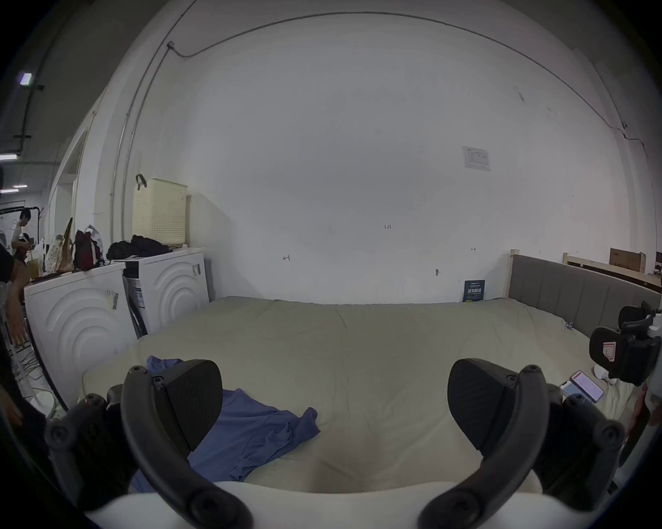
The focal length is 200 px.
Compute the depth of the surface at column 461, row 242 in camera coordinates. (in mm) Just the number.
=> 1161
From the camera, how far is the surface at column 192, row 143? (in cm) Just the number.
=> 128.5
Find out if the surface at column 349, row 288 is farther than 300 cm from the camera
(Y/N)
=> N
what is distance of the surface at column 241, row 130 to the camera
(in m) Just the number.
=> 1.225
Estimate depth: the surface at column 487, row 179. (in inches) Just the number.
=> 41.7
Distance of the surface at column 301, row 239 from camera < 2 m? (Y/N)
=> Y
